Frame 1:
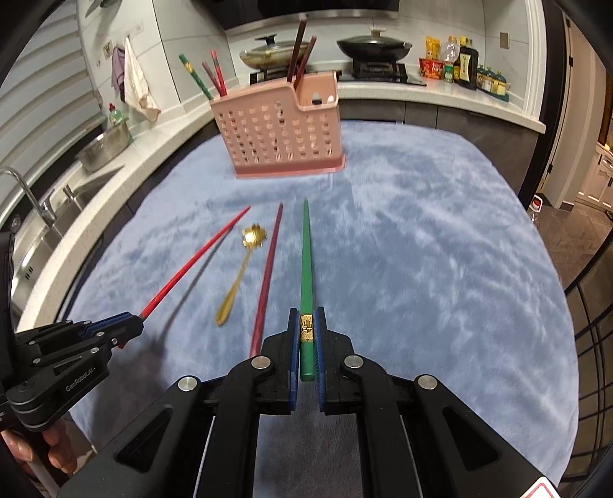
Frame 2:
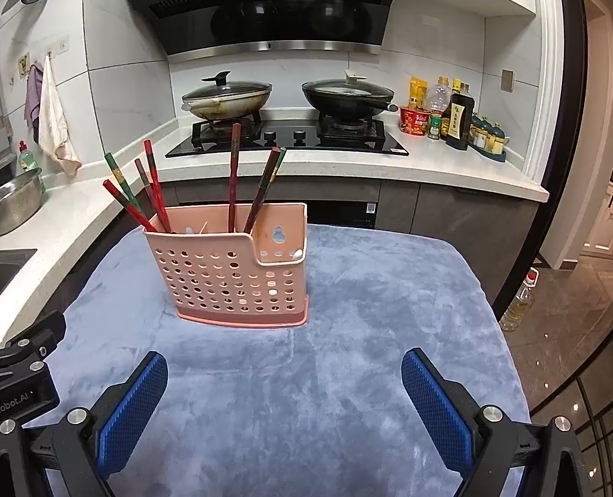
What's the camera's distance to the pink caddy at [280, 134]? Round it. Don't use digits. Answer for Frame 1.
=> Thirty centimetres
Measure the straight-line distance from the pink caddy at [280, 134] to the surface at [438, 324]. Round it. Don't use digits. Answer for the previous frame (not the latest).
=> Thirty centimetres
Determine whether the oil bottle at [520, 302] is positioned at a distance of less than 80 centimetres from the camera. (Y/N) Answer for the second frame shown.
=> N
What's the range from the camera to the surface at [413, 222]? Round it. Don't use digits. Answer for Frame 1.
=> Twenty-four centimetres
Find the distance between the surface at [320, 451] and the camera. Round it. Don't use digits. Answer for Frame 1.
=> Thirteen centimetres
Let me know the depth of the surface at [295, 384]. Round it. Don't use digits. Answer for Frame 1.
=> Seven centimetres
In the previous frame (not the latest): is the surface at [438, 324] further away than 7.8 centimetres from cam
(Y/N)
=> Y
